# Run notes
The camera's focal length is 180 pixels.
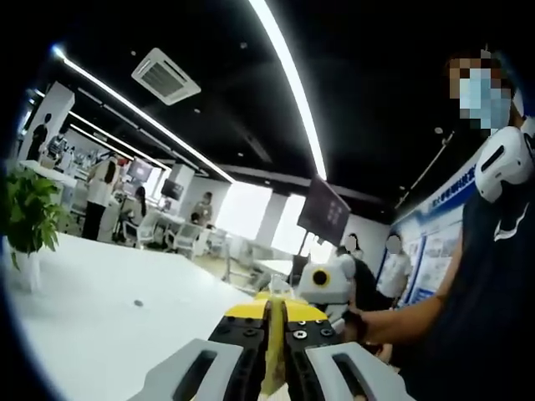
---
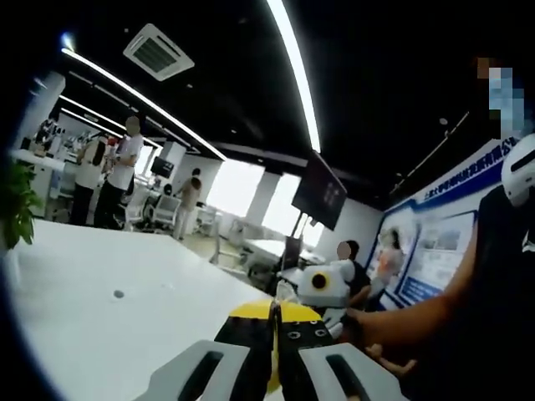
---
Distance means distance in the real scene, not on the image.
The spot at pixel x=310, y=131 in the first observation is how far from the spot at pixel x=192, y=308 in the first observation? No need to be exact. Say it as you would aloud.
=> Two hundred sixteen centimetres
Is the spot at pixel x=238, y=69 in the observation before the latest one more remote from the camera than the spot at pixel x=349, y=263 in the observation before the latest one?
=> Yes
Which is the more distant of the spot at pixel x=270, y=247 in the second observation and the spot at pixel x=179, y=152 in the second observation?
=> The spot at pixel x=179, y=152 in the second observation
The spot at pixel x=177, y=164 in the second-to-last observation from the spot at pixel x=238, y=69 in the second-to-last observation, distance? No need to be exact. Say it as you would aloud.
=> Five hundred twenty-eight centimetres
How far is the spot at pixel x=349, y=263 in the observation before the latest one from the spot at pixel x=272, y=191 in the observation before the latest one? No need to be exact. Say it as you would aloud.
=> Five hundred twenty-three centimetres
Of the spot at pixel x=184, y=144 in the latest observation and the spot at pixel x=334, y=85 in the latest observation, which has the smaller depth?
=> The spot at pixel x=334, y=85 in the latest observation
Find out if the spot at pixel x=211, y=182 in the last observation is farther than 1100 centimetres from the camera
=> No
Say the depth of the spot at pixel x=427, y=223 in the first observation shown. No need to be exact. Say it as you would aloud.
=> One hundred ninety-seven centimetres
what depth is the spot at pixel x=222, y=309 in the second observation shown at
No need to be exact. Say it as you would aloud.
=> Sixty-one centimetres
